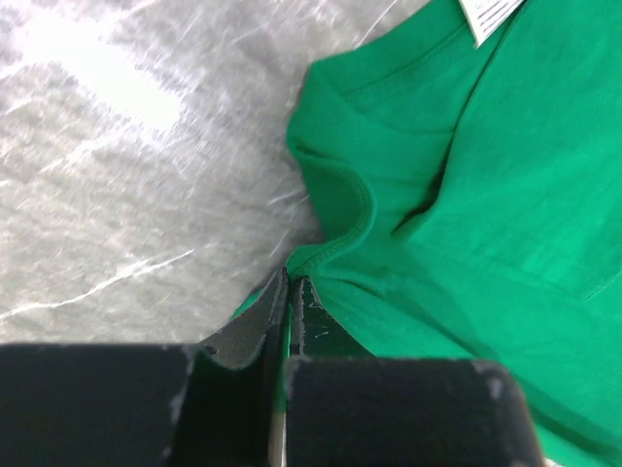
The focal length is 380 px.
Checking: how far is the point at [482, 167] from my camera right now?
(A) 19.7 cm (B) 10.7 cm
A
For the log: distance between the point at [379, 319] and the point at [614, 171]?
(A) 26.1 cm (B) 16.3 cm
B
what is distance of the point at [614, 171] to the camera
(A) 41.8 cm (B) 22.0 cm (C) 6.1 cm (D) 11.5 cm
B
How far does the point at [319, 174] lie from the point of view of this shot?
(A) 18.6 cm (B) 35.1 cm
A
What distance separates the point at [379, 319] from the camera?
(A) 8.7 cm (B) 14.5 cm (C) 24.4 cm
C
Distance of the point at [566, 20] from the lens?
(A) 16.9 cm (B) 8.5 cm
A
